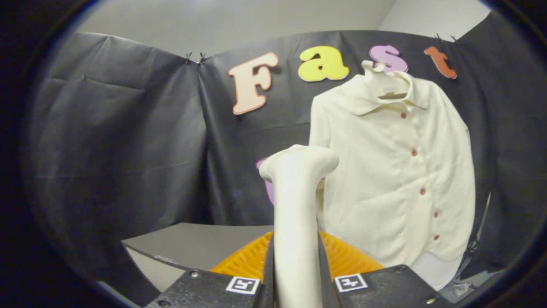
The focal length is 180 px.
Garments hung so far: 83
Q1. Estimate the camera's range to the point at <195, 242>. [m] Reply in plain English.
A1. Close to 0.414 meters.

Q2. Taking depth into account, what's the distance between the cream button-front shirt at <399, 170> and pixel <360, 225> in m? Reply in plain English.
A2. Looks like 0.155 meters.

Q3. Next, the distance between pixel <377, 219> and the point at <195, 242>. [m] Reply in plain English.
A3. 0.460 meters

Q4. Depth of the cream button-front shirt at <399, 170> from the viewer in m? Reply in plain English.
A4. 0.306 meters from the camera.

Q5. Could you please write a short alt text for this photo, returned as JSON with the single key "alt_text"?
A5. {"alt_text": "Wide-angle view from a gripper camera of a garment hanging in front of a black backdrop decorated with colourful letters."}

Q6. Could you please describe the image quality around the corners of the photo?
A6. The corners are darkened to black, as is typical of a very wide-angle lens.

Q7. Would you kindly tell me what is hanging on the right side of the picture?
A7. It is a cream long-sleeved shirt with reddish-brown buttons down the front.

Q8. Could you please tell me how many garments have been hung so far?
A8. 83 garments

